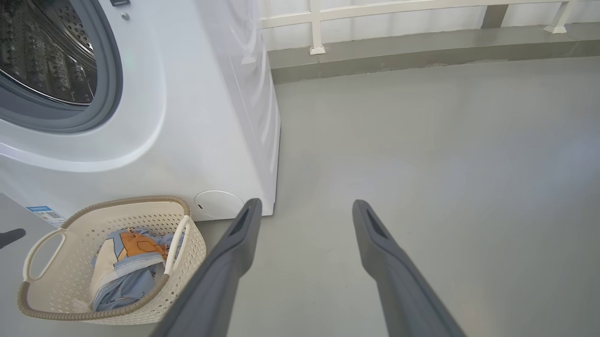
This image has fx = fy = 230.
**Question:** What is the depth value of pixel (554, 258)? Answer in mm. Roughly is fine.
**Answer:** 405 mm.

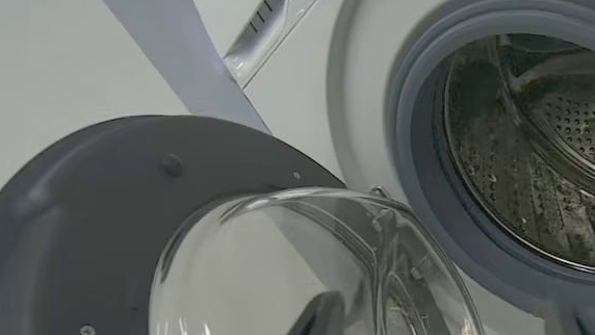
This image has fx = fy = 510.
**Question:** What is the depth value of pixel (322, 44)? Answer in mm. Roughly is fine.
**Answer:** 477 mm.

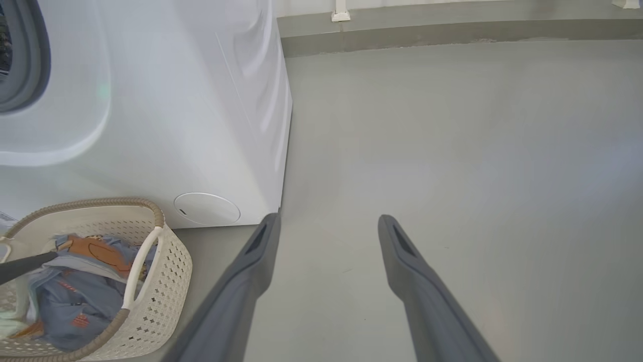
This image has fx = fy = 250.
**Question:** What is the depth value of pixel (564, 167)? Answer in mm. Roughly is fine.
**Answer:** 493 mm.

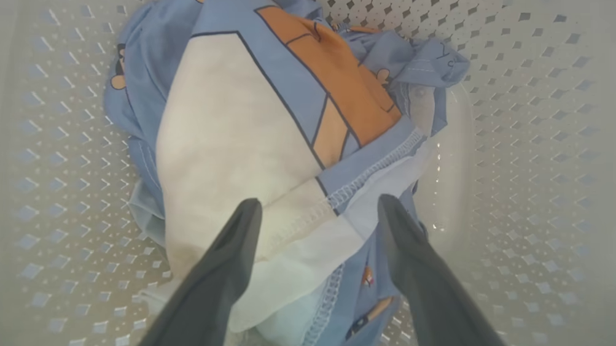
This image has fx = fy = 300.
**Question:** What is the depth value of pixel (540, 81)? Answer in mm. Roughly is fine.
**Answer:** 154 mm.

